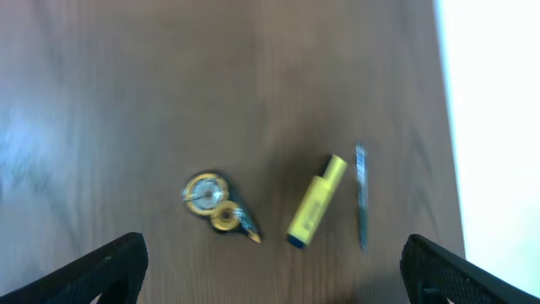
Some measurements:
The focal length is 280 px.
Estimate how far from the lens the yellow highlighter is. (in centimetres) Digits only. 32.3
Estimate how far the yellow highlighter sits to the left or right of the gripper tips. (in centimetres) right: 6.3
